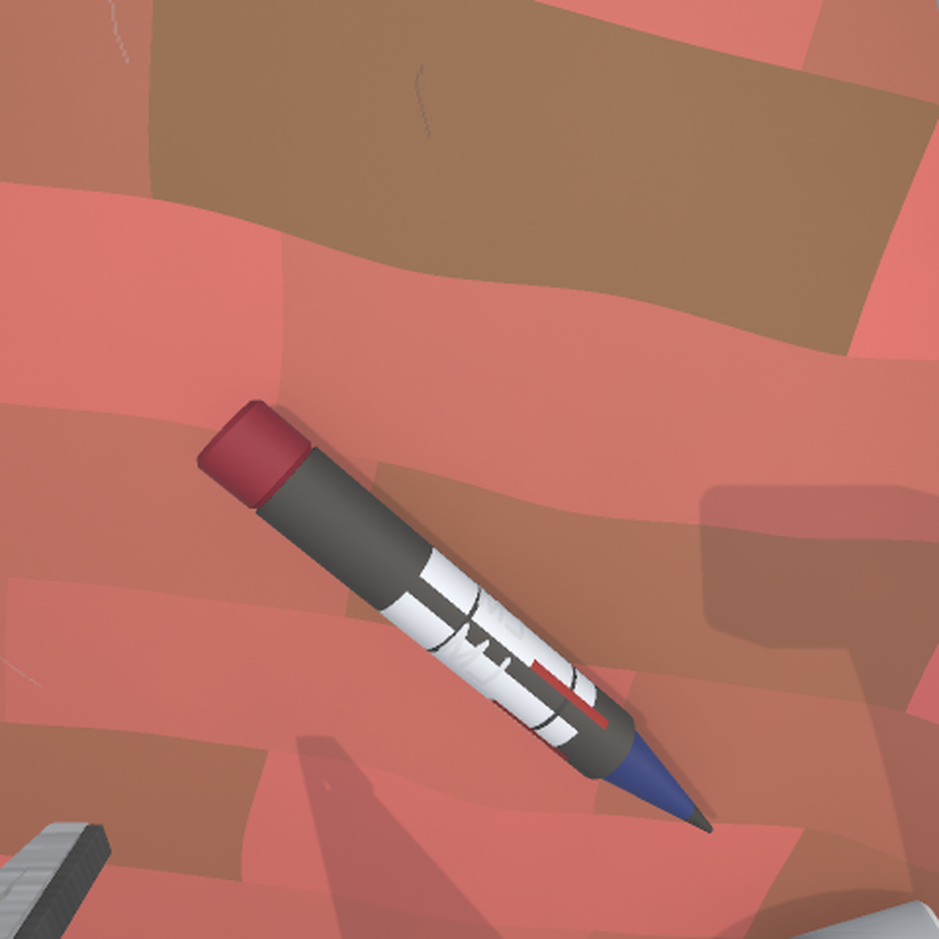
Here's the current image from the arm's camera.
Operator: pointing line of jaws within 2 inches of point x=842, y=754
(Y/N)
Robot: N
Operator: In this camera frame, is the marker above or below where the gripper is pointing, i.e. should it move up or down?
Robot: up
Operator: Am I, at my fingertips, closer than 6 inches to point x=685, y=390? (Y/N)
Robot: Y
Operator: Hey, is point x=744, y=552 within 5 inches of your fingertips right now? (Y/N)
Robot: Y
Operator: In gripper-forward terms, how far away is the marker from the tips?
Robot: ~1.3 inches
